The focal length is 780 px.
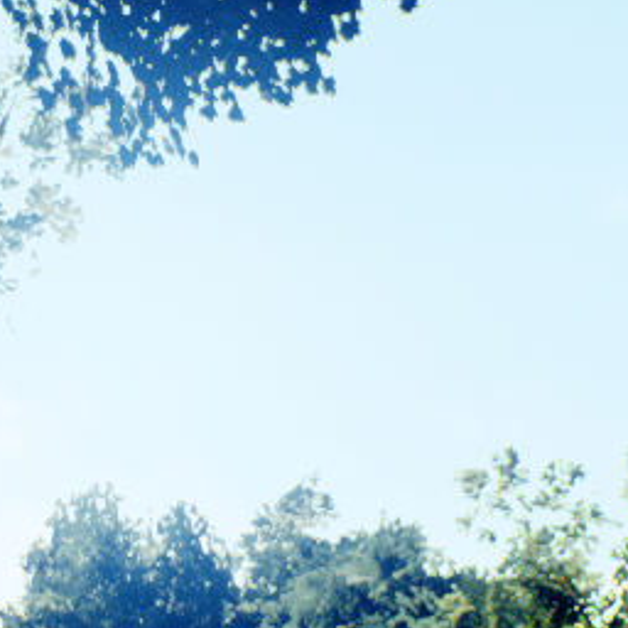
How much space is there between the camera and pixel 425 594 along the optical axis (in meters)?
59.3

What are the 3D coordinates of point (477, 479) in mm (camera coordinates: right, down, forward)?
(5854, 6417, 32079)

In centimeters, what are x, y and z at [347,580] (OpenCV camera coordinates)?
(211, 2151, 6465)

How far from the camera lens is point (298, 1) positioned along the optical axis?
425 inches

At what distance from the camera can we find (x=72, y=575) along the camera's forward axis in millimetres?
59766

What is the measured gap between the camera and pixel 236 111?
10.2 metres

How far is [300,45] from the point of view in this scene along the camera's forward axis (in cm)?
948

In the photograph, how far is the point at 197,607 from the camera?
6660 centimetres

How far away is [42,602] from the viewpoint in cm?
5586

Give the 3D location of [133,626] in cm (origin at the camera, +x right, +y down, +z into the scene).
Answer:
(-1548, 2668, 6421)

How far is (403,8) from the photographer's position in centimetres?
1250

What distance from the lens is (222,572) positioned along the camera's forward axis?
67.9m
